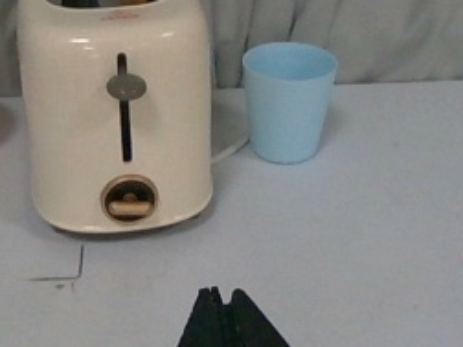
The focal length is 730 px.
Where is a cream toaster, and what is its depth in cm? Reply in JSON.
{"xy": [118, 79], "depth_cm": 45.0}
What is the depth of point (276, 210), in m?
0.564
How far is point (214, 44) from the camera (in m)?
0.703
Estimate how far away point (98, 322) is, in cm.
46.3
